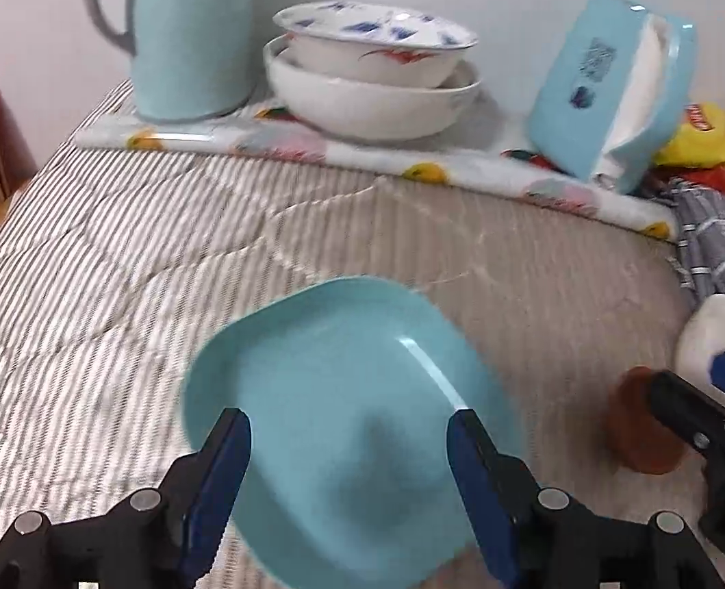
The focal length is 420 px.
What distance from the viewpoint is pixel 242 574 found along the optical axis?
0.533ft

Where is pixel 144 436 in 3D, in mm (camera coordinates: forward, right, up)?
(197, -118, -76)

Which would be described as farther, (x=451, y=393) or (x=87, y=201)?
(x=87, y=201)

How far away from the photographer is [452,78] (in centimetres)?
35.2

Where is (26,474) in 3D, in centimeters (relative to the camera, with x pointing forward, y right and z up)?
(16.7, -19.2, -10.1)

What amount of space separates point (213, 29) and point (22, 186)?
1.716 feet

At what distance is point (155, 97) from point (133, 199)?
12.1 cm

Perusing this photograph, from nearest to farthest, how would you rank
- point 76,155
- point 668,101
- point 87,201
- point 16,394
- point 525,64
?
point 16,394, point 668,101, point 87,201, point 76,155, point 525,64

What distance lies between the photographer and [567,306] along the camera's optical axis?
29.0 cm

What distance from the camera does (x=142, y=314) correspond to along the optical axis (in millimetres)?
241

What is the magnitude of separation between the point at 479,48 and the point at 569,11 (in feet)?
0.41

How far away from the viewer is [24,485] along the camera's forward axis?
162 millimetres

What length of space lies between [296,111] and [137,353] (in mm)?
226

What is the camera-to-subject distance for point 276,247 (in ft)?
0.94

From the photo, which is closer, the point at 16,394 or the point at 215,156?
the point at 16,394

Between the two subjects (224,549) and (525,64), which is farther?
(525,64)

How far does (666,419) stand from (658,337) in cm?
20.6

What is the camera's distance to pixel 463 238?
31.4 cm

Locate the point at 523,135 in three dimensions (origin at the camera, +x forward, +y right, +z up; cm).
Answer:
(43.1, 18.3, 18.2)

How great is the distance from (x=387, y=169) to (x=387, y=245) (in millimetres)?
77

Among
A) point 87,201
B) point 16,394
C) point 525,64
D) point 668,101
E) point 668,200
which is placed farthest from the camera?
point 525,64

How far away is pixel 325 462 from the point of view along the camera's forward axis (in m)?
0.19

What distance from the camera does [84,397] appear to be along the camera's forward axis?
0.662ft
